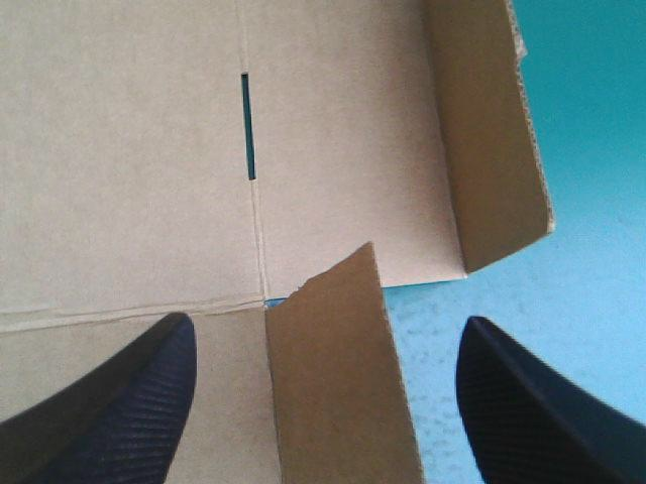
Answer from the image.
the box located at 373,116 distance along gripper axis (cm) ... 17.4
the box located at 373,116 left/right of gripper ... right
